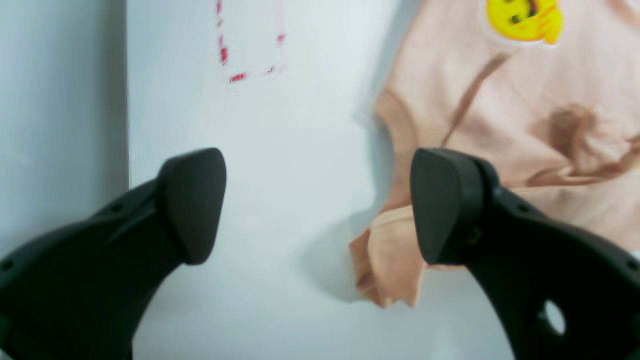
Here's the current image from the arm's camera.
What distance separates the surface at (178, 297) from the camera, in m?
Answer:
0.312 m
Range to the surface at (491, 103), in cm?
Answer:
25.1 cm
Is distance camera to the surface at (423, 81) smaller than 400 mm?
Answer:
Yes
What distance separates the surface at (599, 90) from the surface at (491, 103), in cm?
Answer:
8.7 cm
